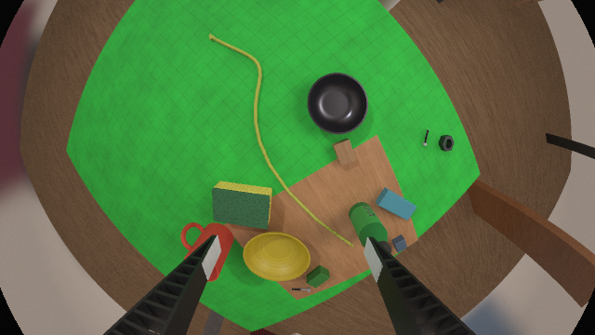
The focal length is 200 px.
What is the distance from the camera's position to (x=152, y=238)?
0.424 meters

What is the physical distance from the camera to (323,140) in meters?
0.355

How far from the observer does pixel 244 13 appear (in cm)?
28.5

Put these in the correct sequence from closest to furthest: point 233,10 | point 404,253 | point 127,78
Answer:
point 233,10 < point 127,78 < point 404,253

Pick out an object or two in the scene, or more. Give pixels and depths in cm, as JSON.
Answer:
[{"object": "bowl", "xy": [276, 256], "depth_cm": 42.3}, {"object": "sponge", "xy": [242, 204], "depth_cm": 34.5}, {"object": "block", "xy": [344, 152], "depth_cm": 34.4}, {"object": "mug", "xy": [224, 242], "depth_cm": 36.7}, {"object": "bottle", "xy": [369, 225], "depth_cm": 31.2}]

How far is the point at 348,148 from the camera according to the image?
13.48 inches

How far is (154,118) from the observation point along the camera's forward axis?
0.337 metres

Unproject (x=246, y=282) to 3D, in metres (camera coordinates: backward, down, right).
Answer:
(-0.459, 0.308, -0.135)

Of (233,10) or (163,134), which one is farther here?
(163,134)

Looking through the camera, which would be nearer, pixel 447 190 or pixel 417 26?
pixel 447 190

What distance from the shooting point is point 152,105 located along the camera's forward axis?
12.96 inches

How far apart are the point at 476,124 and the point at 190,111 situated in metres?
1.921

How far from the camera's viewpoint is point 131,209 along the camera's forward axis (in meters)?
0.400

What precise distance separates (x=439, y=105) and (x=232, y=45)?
0.426 metres

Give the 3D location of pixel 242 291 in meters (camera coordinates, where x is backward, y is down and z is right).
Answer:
(-0.469, 0.343, -0.154)

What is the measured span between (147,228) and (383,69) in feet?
2.199

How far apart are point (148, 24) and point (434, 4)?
1.798 meters

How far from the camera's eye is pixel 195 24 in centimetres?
28.6
